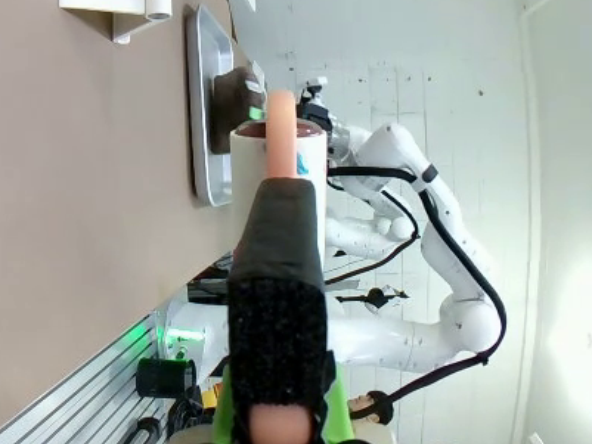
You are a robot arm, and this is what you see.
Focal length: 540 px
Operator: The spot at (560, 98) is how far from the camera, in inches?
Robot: 122.9 inches.
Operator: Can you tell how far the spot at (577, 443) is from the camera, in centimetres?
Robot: 276.2 centimetres.
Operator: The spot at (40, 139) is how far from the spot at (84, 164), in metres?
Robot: 0.085 metres.
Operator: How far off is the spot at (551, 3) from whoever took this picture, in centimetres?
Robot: 305.0 centimetres.
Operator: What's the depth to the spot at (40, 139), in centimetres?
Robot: 40.8 centimetres.
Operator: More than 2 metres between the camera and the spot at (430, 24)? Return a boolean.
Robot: True
